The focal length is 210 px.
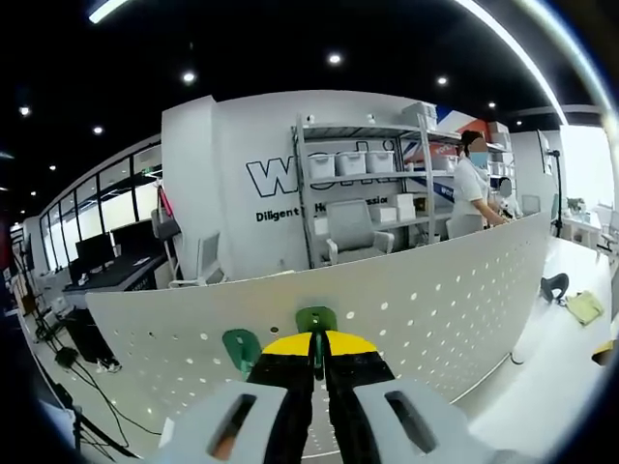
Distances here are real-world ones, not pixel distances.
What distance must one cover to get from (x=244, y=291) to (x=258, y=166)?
2.477m

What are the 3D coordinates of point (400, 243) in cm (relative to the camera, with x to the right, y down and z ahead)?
(128.0, 9.5, 285.3)

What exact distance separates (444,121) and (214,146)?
3642 mm

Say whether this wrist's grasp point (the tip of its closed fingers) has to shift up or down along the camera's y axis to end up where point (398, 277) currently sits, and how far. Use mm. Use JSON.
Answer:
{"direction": "up", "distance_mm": 22}

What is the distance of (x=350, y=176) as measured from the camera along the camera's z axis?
6.439 feet

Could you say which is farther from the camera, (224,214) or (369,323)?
(224,214)

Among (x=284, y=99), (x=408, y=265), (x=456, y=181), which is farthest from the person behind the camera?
(x=284, y=99)

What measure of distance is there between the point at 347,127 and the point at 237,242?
1.878 metres

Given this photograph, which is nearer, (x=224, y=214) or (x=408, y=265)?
(x=408, y=265)

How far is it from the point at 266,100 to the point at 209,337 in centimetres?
280.9

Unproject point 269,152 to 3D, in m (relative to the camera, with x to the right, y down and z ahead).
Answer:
(-0.557, -1.037, 2.321)

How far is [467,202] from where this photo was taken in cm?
116.2

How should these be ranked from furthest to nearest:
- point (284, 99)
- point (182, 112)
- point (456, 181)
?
point (284, 99)
point (182, 112)
point (456, 181)

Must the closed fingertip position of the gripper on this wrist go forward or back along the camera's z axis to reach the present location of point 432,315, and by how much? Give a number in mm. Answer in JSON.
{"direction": "forward", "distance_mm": 22}

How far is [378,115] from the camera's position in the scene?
2.468 m

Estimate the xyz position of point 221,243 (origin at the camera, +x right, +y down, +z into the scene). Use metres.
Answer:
(-1.090, 0.075, 2.234)

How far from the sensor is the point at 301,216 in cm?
254.8

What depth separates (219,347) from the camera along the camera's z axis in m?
0.118

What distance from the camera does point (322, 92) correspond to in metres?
2.271

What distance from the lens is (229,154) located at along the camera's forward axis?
2.231 metres

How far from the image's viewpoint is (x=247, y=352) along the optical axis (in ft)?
0.400

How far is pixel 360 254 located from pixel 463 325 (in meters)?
1.886

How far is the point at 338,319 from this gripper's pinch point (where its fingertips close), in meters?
0.019

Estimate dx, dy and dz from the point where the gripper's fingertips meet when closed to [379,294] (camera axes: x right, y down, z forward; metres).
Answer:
(0.046, -0.012, 0.005)

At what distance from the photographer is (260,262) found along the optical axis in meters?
2.560

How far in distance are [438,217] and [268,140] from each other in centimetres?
255.3

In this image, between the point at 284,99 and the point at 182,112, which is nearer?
the point at 182,112
